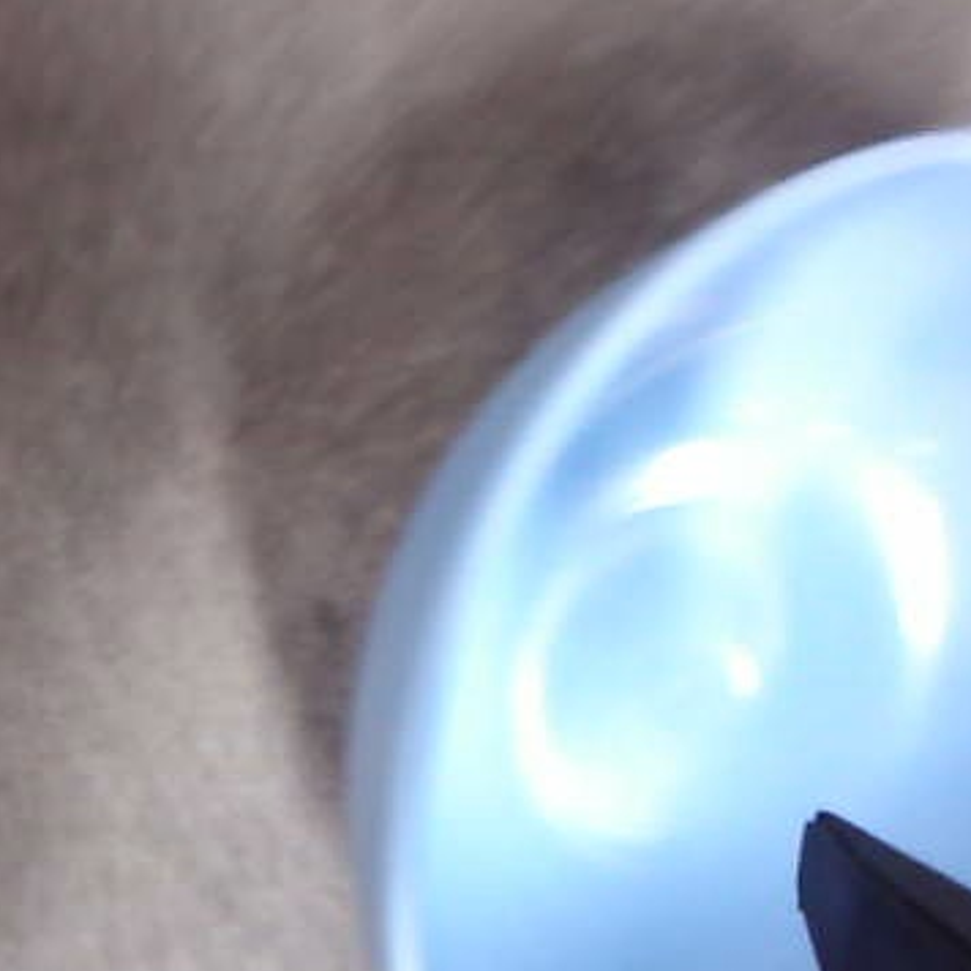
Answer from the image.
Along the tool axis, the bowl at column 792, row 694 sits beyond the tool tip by 4.9 cm.
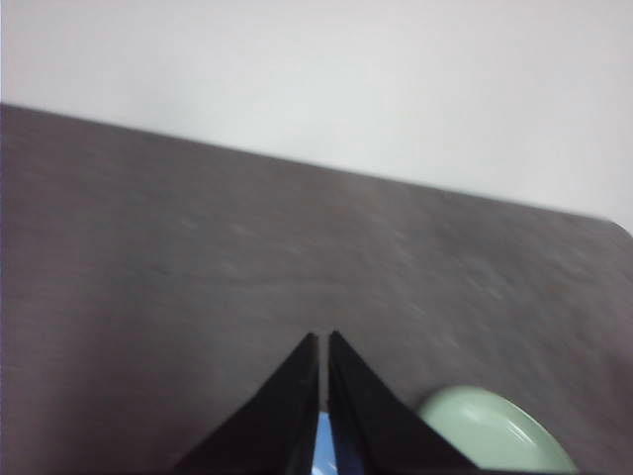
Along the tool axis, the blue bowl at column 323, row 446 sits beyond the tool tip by 21.4 cm.
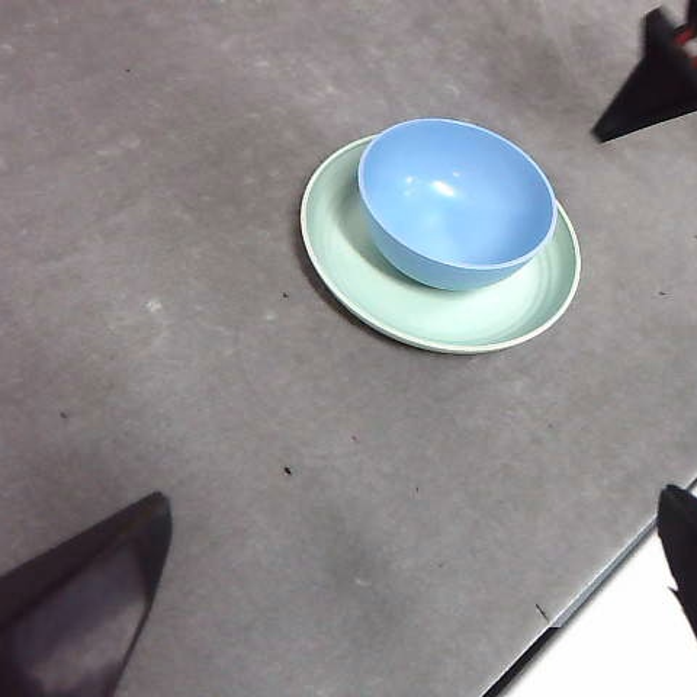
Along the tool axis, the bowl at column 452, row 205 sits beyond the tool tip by 39.6 cm.
